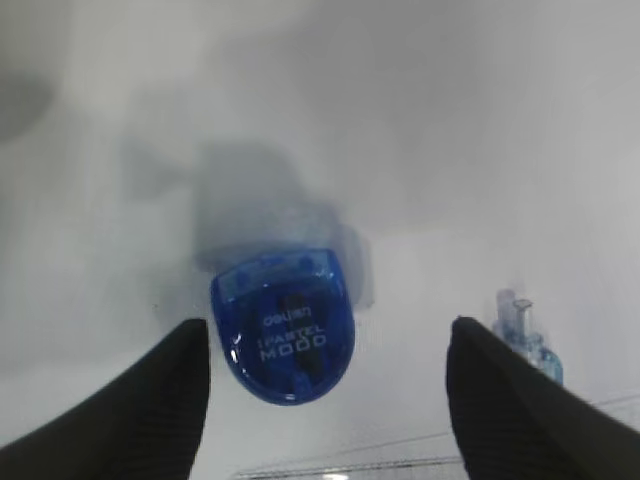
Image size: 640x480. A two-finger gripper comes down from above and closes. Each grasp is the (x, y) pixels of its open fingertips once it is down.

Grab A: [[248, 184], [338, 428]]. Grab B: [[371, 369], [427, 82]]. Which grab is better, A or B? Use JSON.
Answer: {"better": "A", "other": "slips"}

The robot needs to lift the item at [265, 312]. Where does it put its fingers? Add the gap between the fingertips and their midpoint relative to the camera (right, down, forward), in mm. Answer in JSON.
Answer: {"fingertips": [[180, 343], [383, 293]], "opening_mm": 60, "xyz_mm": [-10, 27, 141]}

